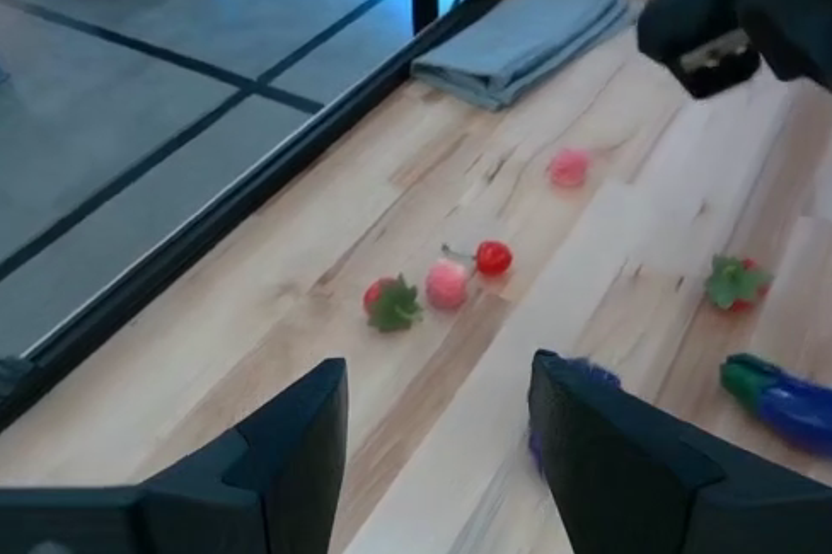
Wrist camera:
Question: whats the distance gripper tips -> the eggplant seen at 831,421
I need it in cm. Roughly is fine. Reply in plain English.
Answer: The gap between the jaw tips and the eggplant seen at 831,421 is about 27 centimeters.

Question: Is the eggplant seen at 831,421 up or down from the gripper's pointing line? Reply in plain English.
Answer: In the gripper's own frame, pointing straight at the eggplant seen at 831,421 requires the gripper to move down.

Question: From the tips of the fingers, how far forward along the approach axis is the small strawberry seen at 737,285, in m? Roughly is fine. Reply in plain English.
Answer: The forward distance from the fingertips along the approach axis to the small strawberry seen at 737,285 is 0.21 meters.

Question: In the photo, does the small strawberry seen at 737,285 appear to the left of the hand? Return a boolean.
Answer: False

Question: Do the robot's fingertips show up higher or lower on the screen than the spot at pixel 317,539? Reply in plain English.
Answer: The robot's fingertips are higher in the picture.

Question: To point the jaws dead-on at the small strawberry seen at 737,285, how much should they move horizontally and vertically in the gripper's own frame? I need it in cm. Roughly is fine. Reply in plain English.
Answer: Aligning the claw with the small strawberry seen at 737,285 in the tool frame takes 20 centimeters right and 6 centimeters down.

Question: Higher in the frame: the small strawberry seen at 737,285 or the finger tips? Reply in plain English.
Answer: The small strawberry seen at 737,285 is higher in the frame.

